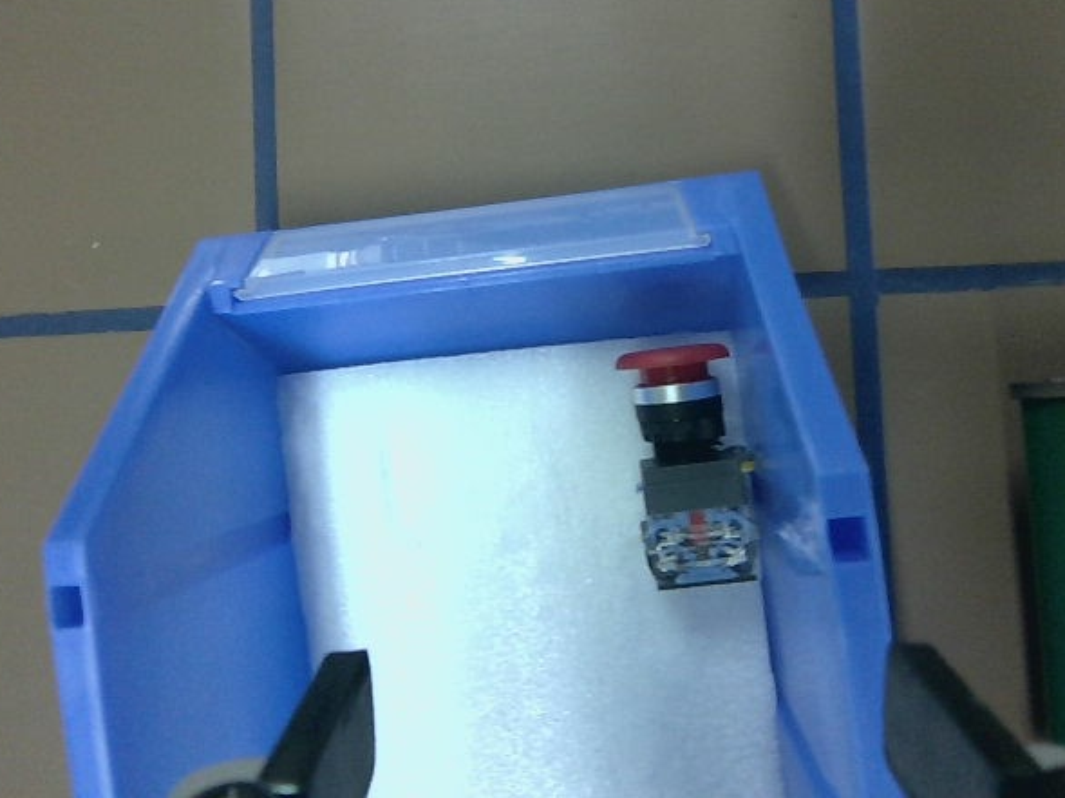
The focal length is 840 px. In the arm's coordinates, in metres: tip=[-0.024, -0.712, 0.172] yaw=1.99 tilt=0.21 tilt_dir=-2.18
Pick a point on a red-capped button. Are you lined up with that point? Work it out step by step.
Red-capped button: at (678, 364)
Where the gripper would land: (639, 549)
Offset right in the image: about 0.017 m
Offset up in the image: about 0.067 m
Image right, in the arm's axes = (cos(yaw), sin(yaw)) = (cos(1.99), sin(1.99)) = (-0.407, 0.913)
Image up, in the arm's axes = (-sin(yaw), cos(yaw)) = (-0.913, -0.407)
Move = offset right * image right + offset up * image up = 0.017 * (-0.407, 0.913) + 0.067 * (-0.913, -0.407) = (-0.068, -0.012) m
Goal = tip + move = (-0.024, -0.712) + (-0.068, -0.012) = (-0.092, -0.724) m
Length of the move = sqrt((-0.068)^2 + (-0.012)^2) = 0.069 m
Lined up (within 0.02 m)? 0.069 >= 0.02, so no
